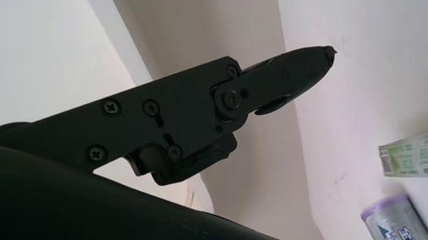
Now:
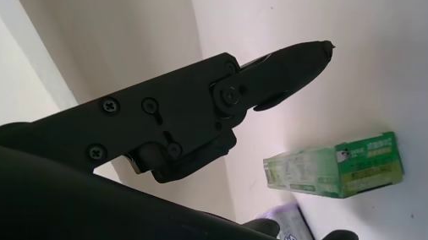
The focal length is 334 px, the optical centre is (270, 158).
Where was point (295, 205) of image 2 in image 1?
[405, 197]
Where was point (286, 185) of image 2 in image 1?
[417, 171]
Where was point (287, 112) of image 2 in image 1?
[401, 96]
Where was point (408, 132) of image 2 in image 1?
out of view
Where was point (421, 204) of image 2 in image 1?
out of view
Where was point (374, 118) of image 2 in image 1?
out of view
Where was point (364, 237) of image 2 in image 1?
out of view
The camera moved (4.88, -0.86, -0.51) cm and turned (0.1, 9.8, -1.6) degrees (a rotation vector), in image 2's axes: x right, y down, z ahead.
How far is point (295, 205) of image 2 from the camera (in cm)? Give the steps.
Same point in image 1: (405, 197)
Lens distortion: small
Without the rotation = (405, 197) rotated by (-0.1, -9.8, 1.6) degrees = (341, 198)
Shift in x = 341 - 295 = 46 px
Pixels from centre = 341 - 270 = 71 px
Depth = (focal length × move right - pixels from centre × move ahead) / shift = (334 × 4.88 - 71 × (-0.51)) / 46 = (1629.92 - (-36.21)) / 46 = 1666.13 / 46 = 36.2 cm
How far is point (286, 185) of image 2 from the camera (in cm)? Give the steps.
Same point in image 1: (417, 171)
Lens distortion: small
Without the rotation = (417, 171) rotated by (-0.1, -9.8, 1.6) degrees = (353, 174)
Shift in x = 353 - 286 = 67 px
Pixels from centre = 353 - 270 = 83 px
Depth = (focal length × move right - pixels from centre × move ahead) / shift = (334 × 4.88 - 83 × (-0.51)) / 67 = (1629.92 - (-42.33)) / 67 = 1672.25 / 67 = 25.0 cm
